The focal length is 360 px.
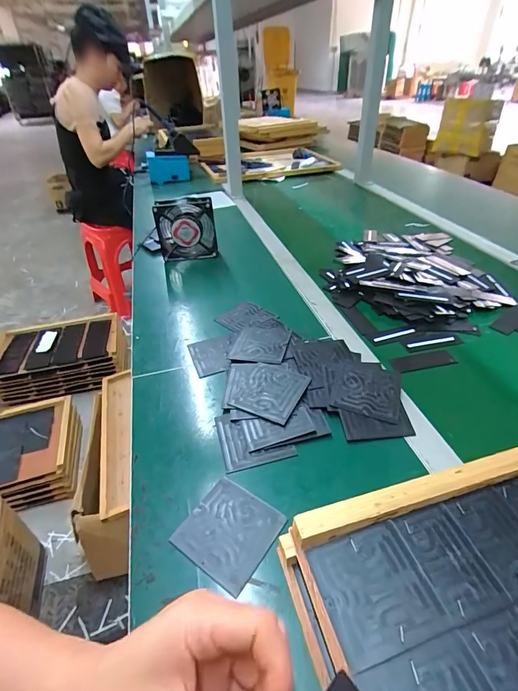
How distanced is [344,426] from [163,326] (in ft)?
1.092

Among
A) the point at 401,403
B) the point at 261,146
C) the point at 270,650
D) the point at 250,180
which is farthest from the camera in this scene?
the point at 261,146

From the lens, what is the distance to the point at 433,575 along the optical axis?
277 millimetres

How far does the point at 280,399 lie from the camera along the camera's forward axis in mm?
441

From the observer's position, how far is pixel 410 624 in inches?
10.03

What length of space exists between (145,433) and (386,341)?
0.372 meters

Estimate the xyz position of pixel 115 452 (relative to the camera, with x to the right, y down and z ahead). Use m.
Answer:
(-0.385, 0.286, 0.977)

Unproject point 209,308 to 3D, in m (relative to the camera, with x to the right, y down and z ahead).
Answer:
(-0.088, -0.065, 0.646)

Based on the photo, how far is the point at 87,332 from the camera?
1.531 m

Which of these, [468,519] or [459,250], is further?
[459,250]

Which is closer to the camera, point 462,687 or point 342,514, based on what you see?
point 462,687

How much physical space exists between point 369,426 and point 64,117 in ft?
5.705

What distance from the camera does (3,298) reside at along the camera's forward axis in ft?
6.707

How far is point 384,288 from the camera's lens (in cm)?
64.2

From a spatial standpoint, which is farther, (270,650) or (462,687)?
(462,687)

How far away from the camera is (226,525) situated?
13.48 inches

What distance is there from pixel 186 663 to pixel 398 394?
0.353m

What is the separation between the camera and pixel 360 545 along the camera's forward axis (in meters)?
0.296

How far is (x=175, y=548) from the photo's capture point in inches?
12.91

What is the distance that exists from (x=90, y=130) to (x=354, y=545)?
1.765 metres

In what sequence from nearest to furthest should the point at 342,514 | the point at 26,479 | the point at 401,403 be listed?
the point at 342,514 → the point at 401,403 → the point at 26,479

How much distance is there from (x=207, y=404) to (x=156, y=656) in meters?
0.289

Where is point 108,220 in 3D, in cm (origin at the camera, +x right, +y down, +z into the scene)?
(-69.6, -57.9, 168.9)
